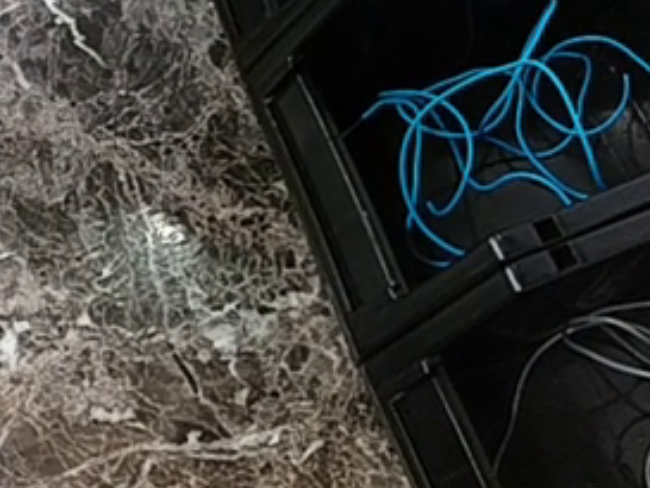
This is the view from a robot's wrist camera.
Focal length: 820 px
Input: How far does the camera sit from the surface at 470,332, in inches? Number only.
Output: 9
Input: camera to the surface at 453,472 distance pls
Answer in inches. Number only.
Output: 9
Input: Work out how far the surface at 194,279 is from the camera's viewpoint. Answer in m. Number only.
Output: 0.30
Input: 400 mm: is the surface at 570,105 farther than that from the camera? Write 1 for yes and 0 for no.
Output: 0
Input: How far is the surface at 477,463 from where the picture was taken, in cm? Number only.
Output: 23
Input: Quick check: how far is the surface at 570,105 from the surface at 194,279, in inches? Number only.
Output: 7
